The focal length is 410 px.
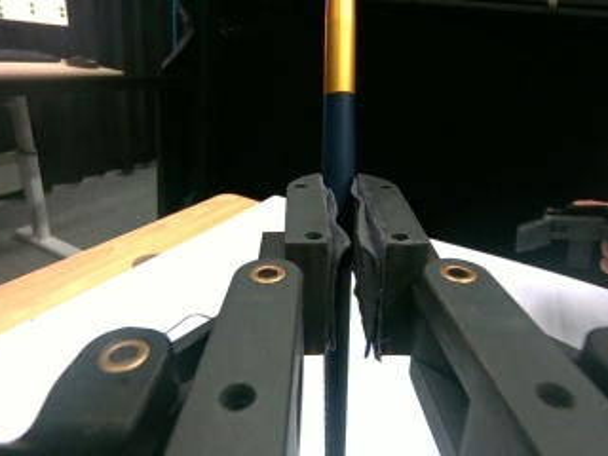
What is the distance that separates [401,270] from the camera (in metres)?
0.081

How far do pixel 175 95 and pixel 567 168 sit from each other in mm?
1198

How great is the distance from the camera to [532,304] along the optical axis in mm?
451

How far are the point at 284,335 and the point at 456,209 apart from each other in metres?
1.038

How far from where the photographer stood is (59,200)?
2.171 meters

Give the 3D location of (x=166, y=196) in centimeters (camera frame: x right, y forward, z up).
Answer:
(-51.7, 156.0, 11.8)

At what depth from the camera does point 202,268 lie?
0.454 m

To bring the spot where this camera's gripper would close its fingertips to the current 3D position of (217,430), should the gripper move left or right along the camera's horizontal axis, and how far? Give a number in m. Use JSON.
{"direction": "left", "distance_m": 0.021}

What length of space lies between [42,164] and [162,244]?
2039 mm

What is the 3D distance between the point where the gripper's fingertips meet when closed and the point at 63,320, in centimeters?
33.7

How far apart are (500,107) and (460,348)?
39.38 inches

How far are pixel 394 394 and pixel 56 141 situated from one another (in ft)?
7.729

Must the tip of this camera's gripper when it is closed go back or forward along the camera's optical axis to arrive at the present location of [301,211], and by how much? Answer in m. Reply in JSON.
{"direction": "back", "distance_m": 0.018}

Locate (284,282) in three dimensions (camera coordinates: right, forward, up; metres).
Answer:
(-0.003, 0.072, -0.009)

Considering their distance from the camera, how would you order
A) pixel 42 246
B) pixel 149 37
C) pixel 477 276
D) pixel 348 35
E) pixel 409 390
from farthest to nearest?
pixel 149 37 > pixel 42 246 > pixel 409 390 > pixel 348 35 > pixel 477 276

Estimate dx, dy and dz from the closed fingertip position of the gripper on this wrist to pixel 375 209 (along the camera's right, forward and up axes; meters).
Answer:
(0.004, -0.017, 0.006)

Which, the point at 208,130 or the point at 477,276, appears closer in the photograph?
the point at 477,276

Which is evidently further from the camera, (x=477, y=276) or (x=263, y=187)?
(x=263, y=187)

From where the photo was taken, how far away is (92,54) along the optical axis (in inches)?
82.74

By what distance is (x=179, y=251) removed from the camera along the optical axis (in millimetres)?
483

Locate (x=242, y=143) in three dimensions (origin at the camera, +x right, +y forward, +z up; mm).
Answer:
(-205, 1381, 282)

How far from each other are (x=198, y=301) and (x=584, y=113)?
0.892 meters

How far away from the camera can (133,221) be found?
2029 millimetres

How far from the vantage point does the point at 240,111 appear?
135.6 cm

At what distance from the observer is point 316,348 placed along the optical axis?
0.085 meters

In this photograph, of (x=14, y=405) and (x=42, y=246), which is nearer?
(x=14, y=405)

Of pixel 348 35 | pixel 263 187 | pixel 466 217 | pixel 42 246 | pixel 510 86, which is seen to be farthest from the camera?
pixel 42 246
